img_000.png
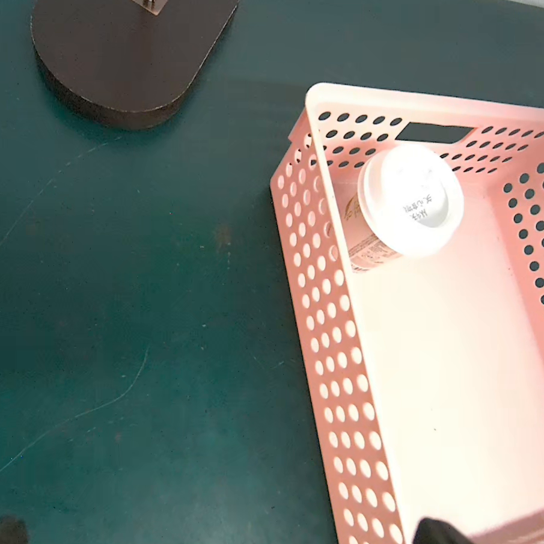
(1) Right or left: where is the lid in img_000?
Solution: Right
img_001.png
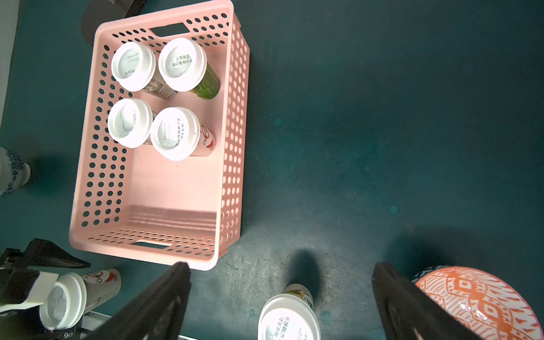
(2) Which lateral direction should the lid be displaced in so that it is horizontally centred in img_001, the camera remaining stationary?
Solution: Right
